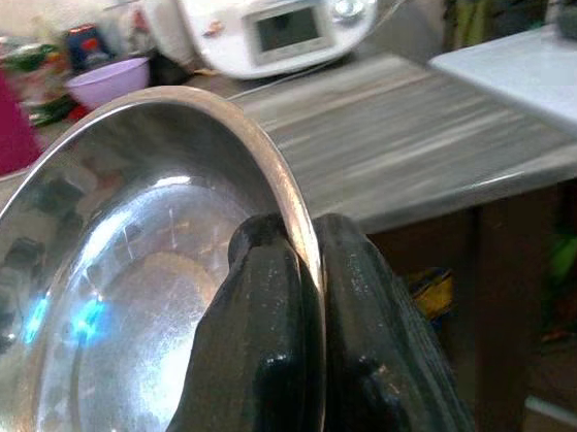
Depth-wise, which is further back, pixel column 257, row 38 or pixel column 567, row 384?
pixel column 567, row 384

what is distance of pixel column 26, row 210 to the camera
6.4in

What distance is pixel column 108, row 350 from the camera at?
6.1in

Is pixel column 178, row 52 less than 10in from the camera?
no

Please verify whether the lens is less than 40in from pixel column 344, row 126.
yes

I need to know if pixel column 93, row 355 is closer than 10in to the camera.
yes

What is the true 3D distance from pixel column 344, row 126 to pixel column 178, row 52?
20.0in

